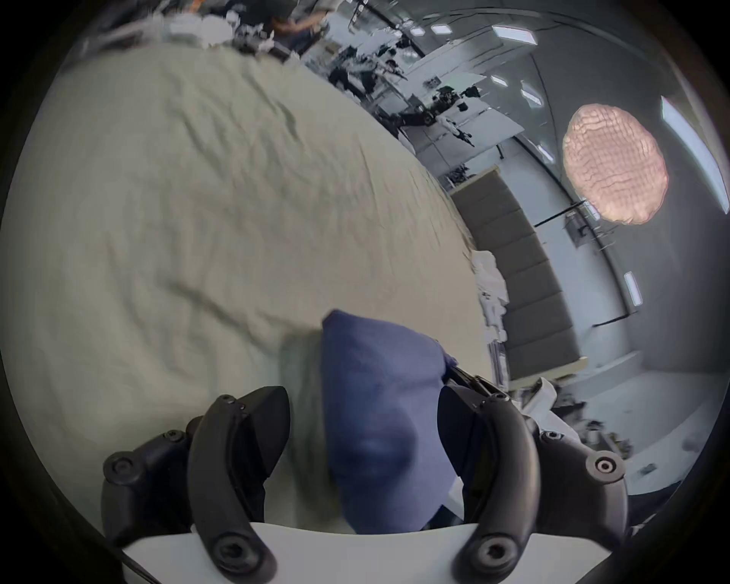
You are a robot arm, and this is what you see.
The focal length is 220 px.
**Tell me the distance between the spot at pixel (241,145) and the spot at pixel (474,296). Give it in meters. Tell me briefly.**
About 0.687 m.

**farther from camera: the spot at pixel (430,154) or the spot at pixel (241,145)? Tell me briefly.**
The spot at pixel (430,154) sits farther back.

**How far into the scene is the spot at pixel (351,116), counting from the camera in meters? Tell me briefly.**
Approximately 0.484 m.

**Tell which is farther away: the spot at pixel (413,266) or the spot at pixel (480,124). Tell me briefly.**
The spot at pixel (480,124) is further away.

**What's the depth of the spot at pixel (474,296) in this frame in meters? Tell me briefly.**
Somewhere near 0.634 m.

